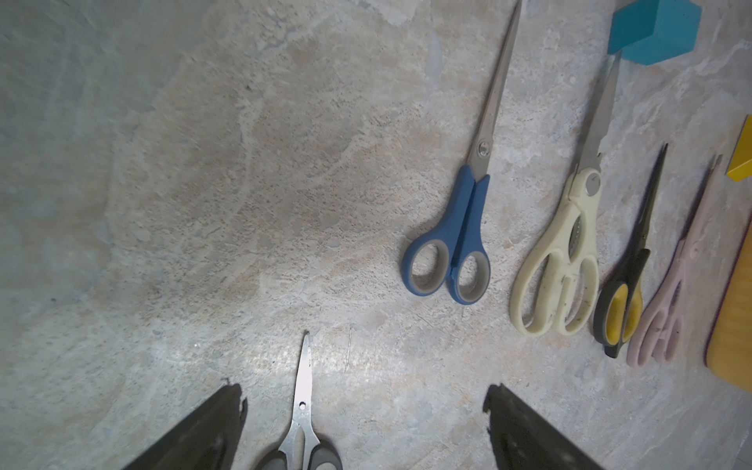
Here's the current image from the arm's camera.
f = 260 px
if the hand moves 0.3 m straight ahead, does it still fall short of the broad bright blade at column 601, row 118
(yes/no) no
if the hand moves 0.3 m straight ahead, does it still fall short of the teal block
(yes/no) no
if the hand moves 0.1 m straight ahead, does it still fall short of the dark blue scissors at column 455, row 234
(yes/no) no
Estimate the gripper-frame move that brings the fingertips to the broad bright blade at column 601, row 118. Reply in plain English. Go 0.166 m to the right, 0.080 m up and 0.141 m forward.
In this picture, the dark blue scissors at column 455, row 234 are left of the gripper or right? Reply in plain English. Right!
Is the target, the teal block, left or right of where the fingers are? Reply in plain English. Right, no doubt.
